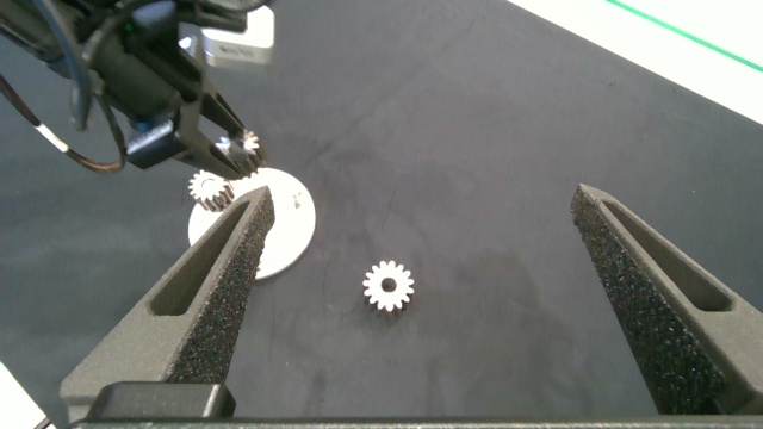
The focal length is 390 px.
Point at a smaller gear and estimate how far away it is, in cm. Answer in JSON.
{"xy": [388, 292], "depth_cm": 40.1}
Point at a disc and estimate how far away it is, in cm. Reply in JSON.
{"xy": [290, 236], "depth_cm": 42.5}
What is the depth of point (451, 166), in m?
0.482
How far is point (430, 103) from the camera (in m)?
0.528
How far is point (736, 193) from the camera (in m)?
0.478
